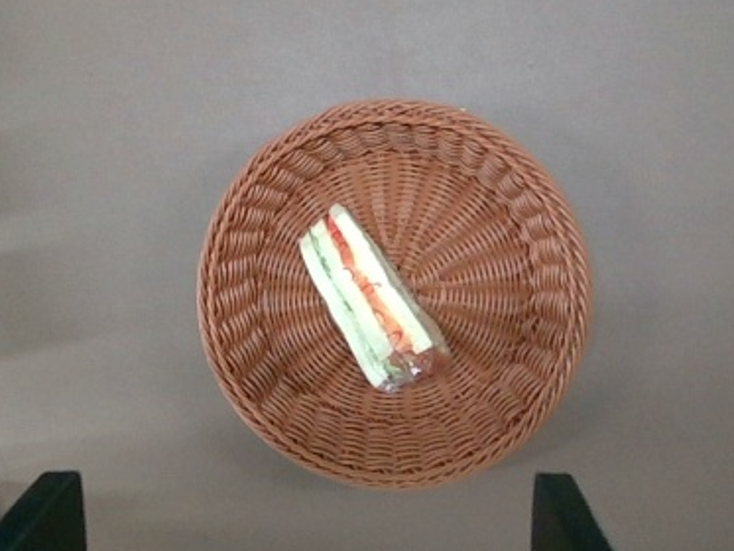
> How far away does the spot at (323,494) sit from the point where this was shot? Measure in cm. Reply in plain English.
It's about 64.6 centimetres away.
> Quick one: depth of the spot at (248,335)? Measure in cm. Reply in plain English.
That's 60.5 centimetres.
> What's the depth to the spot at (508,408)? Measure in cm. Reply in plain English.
I'd say 58.6 centimetres.
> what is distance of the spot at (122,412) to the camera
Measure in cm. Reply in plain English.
That's 64.8 centimetres.
